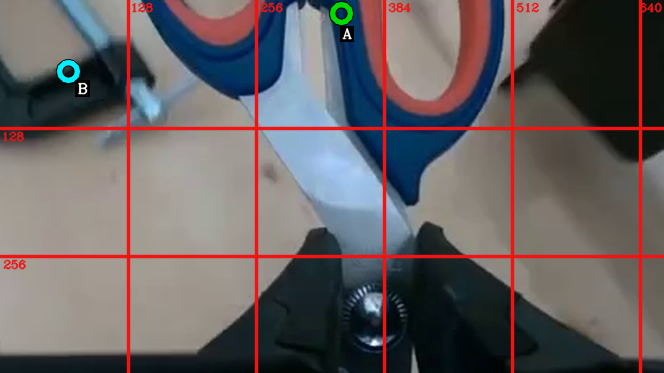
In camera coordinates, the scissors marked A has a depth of 95 millimeters.
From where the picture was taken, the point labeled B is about 231 millimeters away.
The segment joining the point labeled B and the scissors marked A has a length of 183 millimeters.
